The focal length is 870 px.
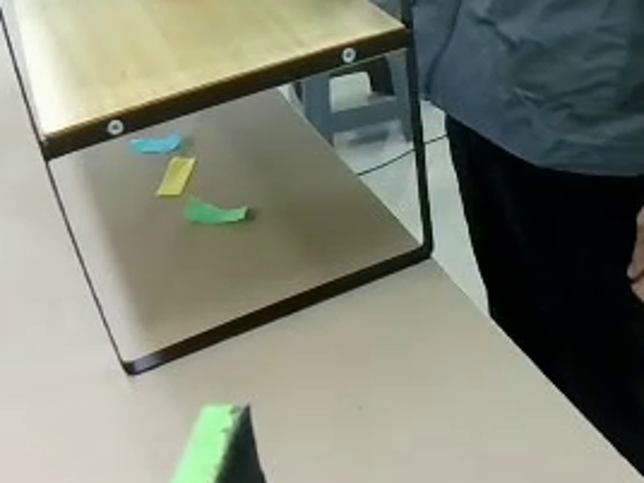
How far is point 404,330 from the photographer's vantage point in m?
0.51

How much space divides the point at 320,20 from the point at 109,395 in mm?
249

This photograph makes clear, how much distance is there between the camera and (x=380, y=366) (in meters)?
0.49

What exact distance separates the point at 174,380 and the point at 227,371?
0.104 ft

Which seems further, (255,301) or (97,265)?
(97,265)

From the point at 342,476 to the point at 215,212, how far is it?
0.26 metres

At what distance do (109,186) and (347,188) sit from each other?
195 mm

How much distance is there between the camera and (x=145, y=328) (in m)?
0.54

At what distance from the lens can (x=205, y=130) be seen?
0.74 metres

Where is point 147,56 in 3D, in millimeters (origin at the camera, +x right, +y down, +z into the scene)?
(-99, -101, 472)

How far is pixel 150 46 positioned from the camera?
0.48 metres

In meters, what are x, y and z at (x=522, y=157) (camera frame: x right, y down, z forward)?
(0.159, -0.066, 0.674)

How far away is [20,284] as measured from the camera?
23.44 inches

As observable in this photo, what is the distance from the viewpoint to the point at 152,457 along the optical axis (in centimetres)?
45.5

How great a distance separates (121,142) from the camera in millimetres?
742

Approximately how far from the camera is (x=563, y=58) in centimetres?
60.3

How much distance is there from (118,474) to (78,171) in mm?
330

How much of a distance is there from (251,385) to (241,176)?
0.23 meters

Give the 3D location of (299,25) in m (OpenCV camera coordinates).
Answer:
(-0.014, -0.121, 0.478)
